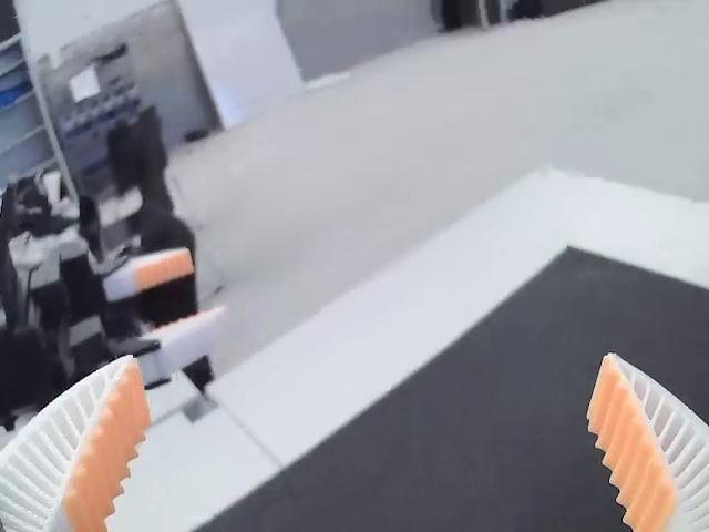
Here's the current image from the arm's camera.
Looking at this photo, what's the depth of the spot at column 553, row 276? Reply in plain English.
Around 900 millimeters.
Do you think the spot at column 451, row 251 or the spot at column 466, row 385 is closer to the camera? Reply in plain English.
Closer: the spot at column 466, row 385
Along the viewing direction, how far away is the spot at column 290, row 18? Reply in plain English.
It's about 4112 millimeters away.
